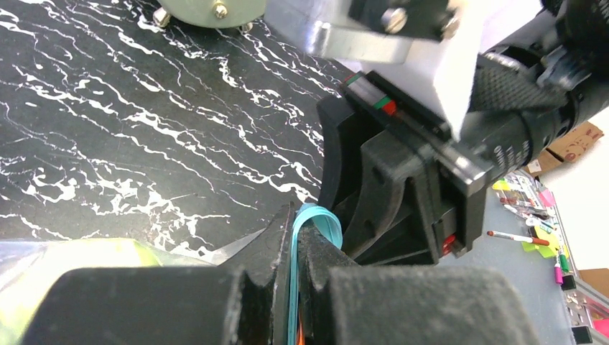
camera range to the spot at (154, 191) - 35.8 cm
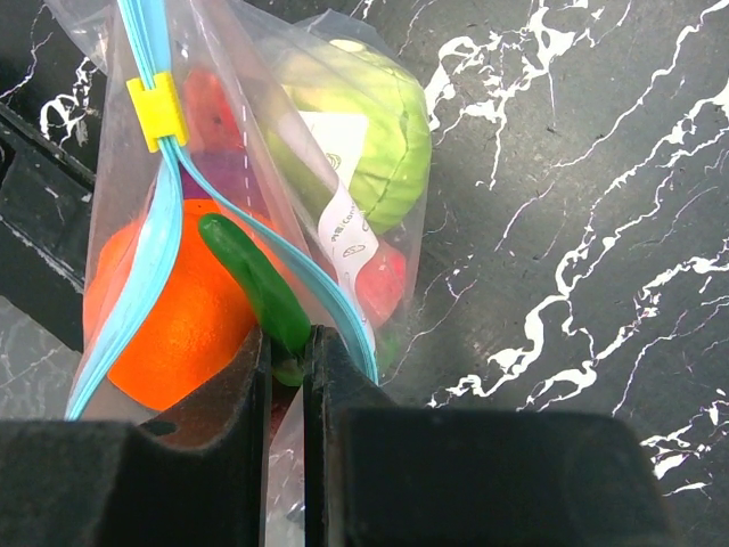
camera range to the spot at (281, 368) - 13.7 cm
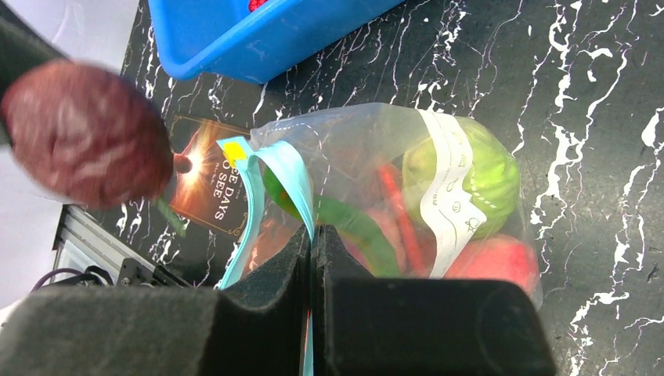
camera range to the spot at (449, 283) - 3.4 cm
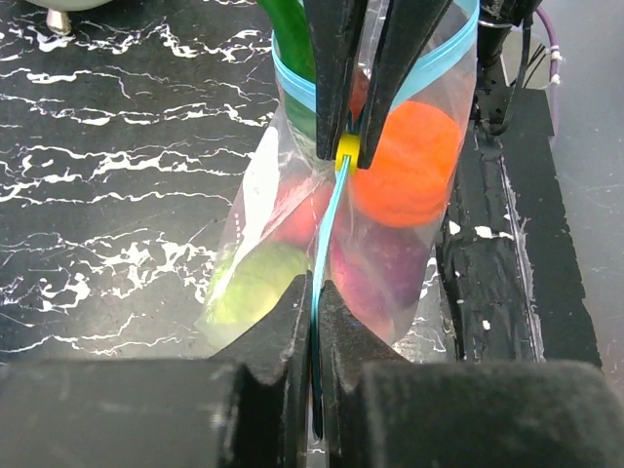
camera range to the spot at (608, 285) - 37.9 cm
